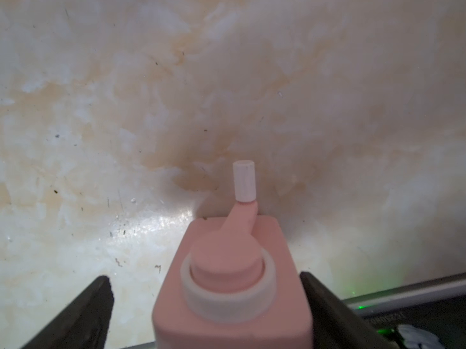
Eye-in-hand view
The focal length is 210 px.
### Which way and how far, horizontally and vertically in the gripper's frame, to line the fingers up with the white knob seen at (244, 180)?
2.3 centimetres right / 3.0 centimetres up.

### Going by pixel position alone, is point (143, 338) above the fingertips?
No.

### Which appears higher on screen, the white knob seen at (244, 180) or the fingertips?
The white knob seen at (244, 180).

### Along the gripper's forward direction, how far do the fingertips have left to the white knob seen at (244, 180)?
4.2 centimetres.

